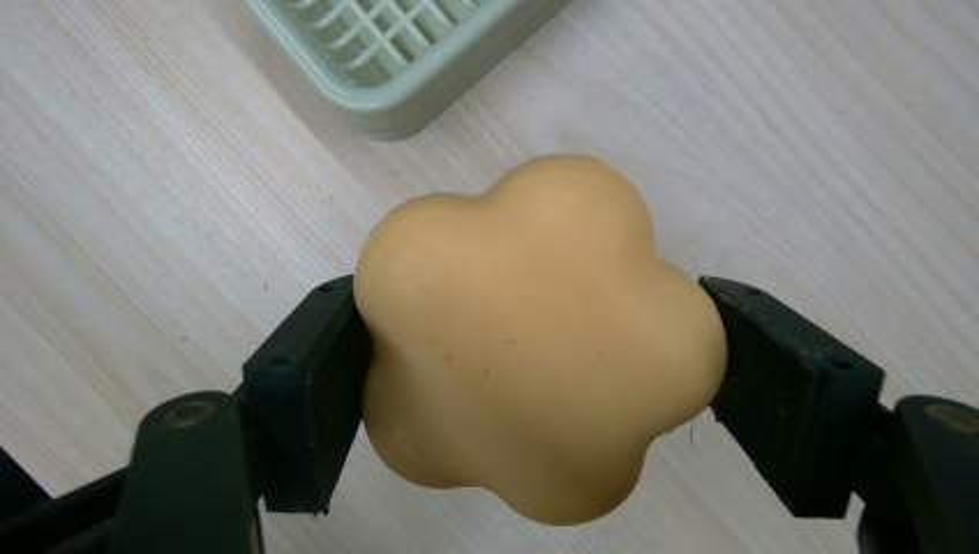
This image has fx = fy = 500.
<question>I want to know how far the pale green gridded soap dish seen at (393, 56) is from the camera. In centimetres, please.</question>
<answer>The distance from the camera to the pale green gridded soap dish seen at (393, 56) is 16.6cm.</answer>
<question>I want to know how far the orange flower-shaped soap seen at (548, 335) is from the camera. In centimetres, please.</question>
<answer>The distance from the camera to the orange flower-shaped soap seen at (548, 335) is 6.8cm.</answer>
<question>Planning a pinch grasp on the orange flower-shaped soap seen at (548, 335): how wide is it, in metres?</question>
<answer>The true width of the orange flower-shaped soap seen at (548, 335) is 0.055m.</answer>
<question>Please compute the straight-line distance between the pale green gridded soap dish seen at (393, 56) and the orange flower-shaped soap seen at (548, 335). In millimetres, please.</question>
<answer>The 3D distance between the pale green gridded soap dish seen at (393, 56) and the orange flower-shaped soap seen at (548, 335) comes to 133mm.</answer>
